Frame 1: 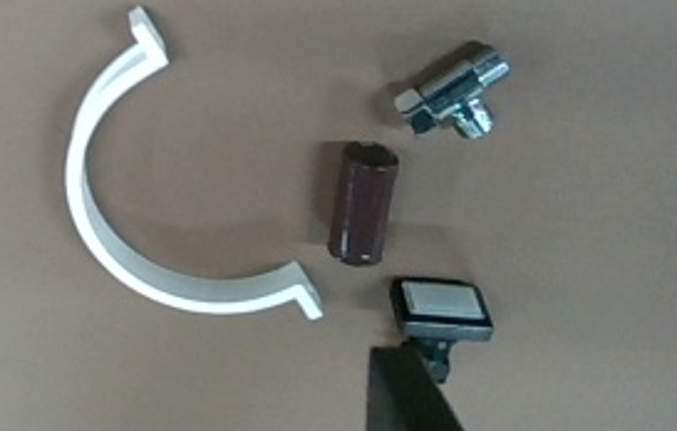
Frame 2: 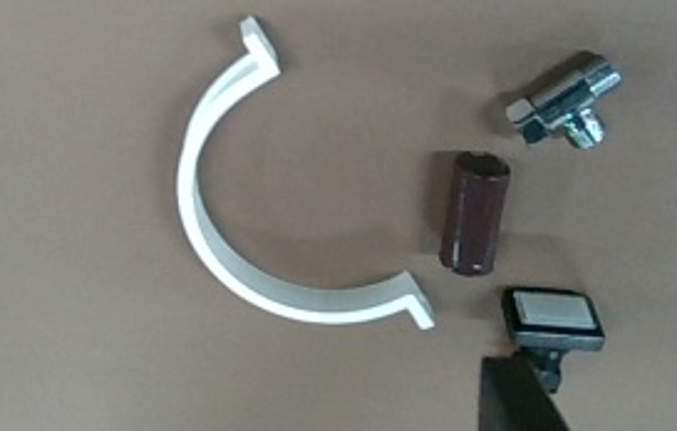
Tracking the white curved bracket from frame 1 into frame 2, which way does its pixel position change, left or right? right
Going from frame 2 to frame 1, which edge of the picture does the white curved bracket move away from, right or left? right
